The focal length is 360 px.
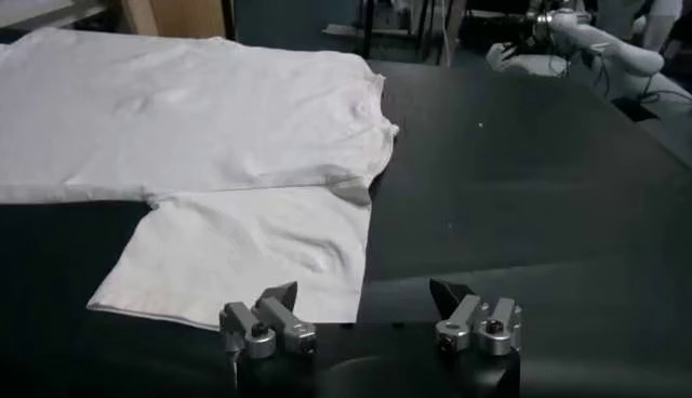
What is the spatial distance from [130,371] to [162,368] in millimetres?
19

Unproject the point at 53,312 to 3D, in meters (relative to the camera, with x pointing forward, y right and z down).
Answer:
(0.241, -0.202, 0.074)

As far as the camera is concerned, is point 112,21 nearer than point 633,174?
No

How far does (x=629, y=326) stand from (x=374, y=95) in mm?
398

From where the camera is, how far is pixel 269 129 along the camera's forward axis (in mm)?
432

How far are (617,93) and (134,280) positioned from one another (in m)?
2.02

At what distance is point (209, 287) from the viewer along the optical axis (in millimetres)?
260

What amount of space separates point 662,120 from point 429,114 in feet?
5.78

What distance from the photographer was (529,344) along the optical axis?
0.804 ft

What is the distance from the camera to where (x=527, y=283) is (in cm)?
28.4

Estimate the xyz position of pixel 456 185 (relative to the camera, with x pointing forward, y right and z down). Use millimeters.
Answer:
(376, 115, -20)

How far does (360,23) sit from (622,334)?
4019 mm

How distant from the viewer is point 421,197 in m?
0.36

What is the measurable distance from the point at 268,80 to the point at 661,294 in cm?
52.2

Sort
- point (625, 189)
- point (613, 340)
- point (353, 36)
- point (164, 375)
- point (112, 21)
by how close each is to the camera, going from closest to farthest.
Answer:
point (164, 375) → point (613, 340) → point (625, 189) → point (112, 21) → point (353, 36)

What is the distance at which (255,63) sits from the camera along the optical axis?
58.8cm

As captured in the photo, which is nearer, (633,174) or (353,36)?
(633,174)

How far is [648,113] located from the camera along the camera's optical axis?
5.312 feet

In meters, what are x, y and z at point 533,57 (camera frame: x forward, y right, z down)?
(2.438, 1.281, -1.010)

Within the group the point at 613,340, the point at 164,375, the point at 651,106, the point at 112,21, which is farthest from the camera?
the point at 651,106

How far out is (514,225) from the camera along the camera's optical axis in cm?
33.6

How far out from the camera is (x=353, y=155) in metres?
0.40

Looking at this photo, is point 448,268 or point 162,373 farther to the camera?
point 448,268
